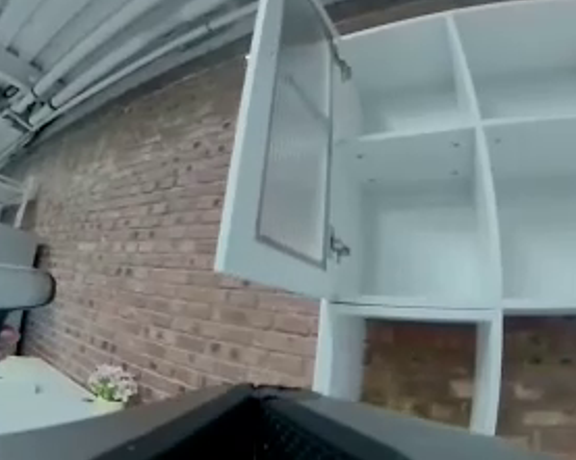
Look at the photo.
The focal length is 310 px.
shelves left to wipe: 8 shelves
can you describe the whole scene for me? the camera looks up at a white cabinet with empty compartments and a glass-paneled door swung open. behind it is a reddish-brown brick wall, with white pipes running along the ceiling. a white surface and a small bunch of pale flowers sit at the lower left, and part of a dark gripper shows at the bottom.
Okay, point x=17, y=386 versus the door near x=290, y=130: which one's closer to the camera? door near x=290, y=130
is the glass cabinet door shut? no, it's open
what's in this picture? a white shelving unit with an open glass-paneled door stands against a brick wall, with some pink and white flowers off to the lower left.
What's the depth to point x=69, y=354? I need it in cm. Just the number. 134.5
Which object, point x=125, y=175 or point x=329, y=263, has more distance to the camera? point x=125, y=175
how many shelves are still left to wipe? there are 8 shelves left to wipe.
